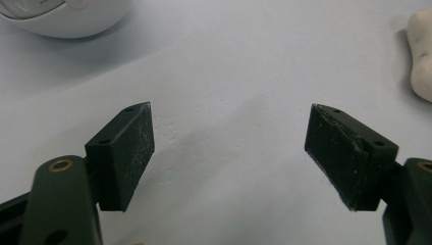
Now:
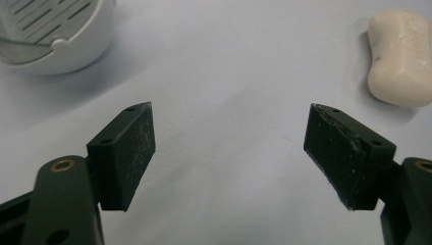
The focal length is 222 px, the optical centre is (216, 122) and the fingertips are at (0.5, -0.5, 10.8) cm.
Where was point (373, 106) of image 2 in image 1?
[415, 105]
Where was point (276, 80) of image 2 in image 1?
[312, 70]
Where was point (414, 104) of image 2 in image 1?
out of view
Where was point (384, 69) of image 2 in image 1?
out of view
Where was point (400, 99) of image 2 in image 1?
out of view
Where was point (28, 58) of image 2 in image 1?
[32, 12]
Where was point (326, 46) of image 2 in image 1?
[363, 40]
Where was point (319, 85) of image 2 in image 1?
[358, 79]
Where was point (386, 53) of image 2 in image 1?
out of view
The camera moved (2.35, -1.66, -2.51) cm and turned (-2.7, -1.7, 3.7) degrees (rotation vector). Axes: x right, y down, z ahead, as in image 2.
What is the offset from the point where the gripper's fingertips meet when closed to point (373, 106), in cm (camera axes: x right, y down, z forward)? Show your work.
In image 1: (415, 105)
Lens distortion: small
Without the rotation = (415, 105) rotated by (2.7, 1.7, -3.7) degrees = (427, 80)
Disparity in x = 427 - 373 = 54 px
Pixels from centre = 427 - 216 = 211 px
Depth = (focal length * move right - pixels from centre * move ahead) / disparity = (222 * 2.35 - 211 * (-2.51)) / 54 = (521.7 - (-529.61)) / 54 = 1051.31 / 54 = 19.5 cm
Right of the camera ~ 14.0 cm
Down from the camera ~ -1.4 cm
Offset = (right, down, depth) - fingertips = (14.0, -1.4, 19.5) - (0.5, -0.5, 10.8) = (13.5, -0.9, 8.7) cm
Would the fingertips close on that exact spot? no
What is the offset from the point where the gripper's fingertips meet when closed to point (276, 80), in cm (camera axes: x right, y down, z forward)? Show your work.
In image 1: (312, 70)
Lens distortion: small
Without the rotation = (312, 70) rotated by (2.7, 1.7, -3.7) degrees = (317, 52)
Disparity in x = 317 - 276 = 41 px
Pixels from centre = 317 - 216 = 101 px
Depth = (focal length * move right - pixels from centre * move ahead) / disparity = (222 * 2.35 - 101 * (-2.51)) / 41 = (521.7 - (-253.51)) / 41 = 775.21 / 41 = 18.9 cm
Right of the camera = (x - centre x) * depth / focal length = (276 - 216) * 18.9 / 222 = 5.1 cm
Down from the camera = (y - centre y) * depth / focal length = (80 - 122) * 18.9 / 222 = -3.6 cm
Offset = (right, down, depth) - fingertips = (5.1, -3.6, 18.9) - (0.5, -0.5, 10.8) = (4.6, -3.1, 8.1) cm
Would the fingertips close on that exact spot? no
